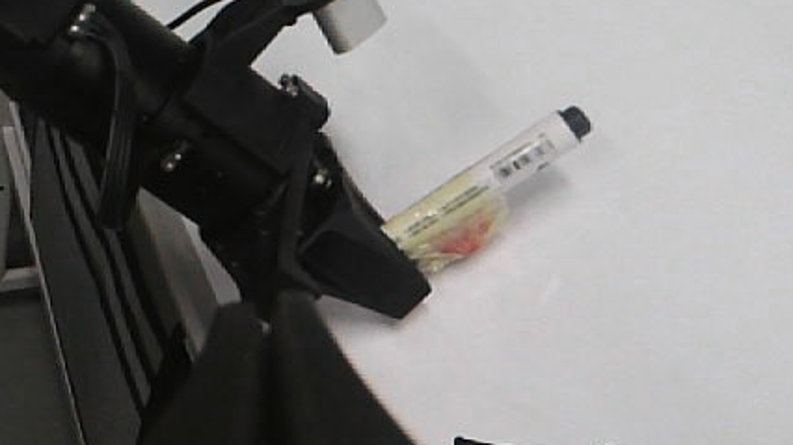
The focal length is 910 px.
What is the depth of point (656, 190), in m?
0.364
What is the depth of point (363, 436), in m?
0.080
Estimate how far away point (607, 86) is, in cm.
39.6
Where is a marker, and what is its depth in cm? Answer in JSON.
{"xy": [458, 215], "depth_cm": 37.8}
